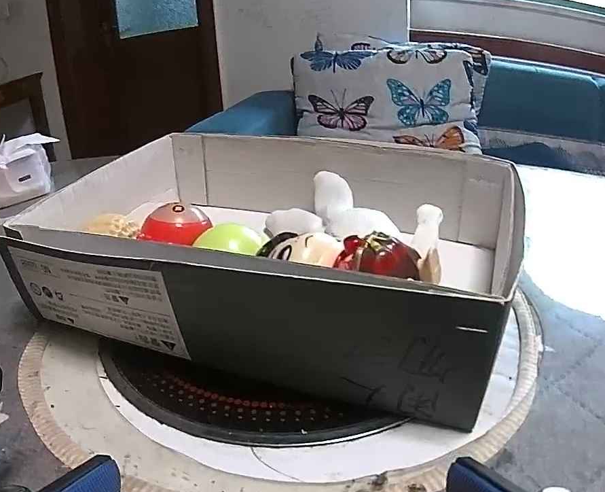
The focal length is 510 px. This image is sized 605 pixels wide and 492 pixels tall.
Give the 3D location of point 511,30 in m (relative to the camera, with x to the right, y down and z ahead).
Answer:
(1.009, -1.090, 2.171)

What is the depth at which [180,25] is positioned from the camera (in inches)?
90.97

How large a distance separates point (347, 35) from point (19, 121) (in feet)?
5.719

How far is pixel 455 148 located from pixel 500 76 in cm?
42.2

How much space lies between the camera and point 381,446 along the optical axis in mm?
202

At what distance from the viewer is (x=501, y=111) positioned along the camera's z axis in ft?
5.597

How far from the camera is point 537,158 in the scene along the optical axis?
165.6 cm

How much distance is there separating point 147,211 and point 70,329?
0.448 ft

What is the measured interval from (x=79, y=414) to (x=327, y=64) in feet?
5.181

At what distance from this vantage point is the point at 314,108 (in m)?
1.659

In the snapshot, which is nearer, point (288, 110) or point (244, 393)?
point (244, 393)

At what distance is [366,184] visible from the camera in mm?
376

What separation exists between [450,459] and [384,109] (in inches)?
58.86

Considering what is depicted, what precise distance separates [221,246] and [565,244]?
27.4 centimetres

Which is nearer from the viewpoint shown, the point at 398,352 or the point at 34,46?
the point at 398,352

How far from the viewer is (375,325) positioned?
0.645ft

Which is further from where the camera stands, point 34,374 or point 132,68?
point 132,68

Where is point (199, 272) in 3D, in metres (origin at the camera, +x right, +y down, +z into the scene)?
(-0.044, 0.011, 0.211)

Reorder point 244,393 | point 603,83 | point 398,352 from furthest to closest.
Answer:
point 603,83 → point 244,393 → point 398,352

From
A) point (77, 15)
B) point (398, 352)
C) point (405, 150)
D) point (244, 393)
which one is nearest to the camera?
point (398, 352)

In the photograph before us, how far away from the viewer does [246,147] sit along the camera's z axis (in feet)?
1.316

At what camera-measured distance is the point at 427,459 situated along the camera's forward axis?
0.193m

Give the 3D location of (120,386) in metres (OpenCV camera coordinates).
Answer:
(-0.095, 0.071, 0.244)
